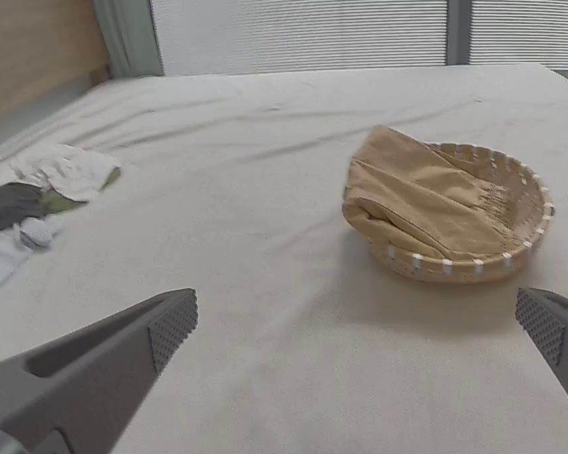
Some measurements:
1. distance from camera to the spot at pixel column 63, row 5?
Looks like 1.15 m.
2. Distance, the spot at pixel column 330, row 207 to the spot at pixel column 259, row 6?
The distance is about 1.15 m.
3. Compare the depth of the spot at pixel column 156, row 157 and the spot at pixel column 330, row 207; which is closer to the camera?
The spot at pixel column 330, row 207 is in front.
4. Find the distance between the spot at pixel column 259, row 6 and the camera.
1.28 m from the camera.
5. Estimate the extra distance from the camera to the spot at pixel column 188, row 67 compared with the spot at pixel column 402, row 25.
Close to 0.32 m.
